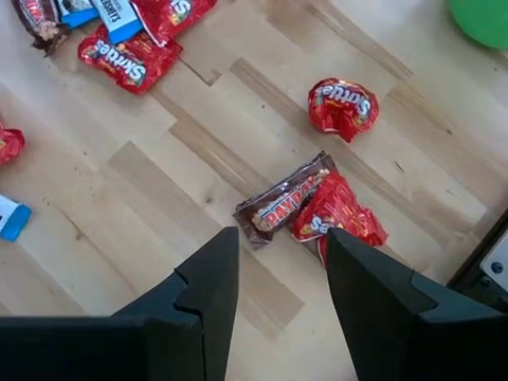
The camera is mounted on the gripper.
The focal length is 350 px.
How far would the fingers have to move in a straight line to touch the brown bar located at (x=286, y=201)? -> 0.182m
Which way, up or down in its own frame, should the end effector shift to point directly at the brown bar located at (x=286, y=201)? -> down
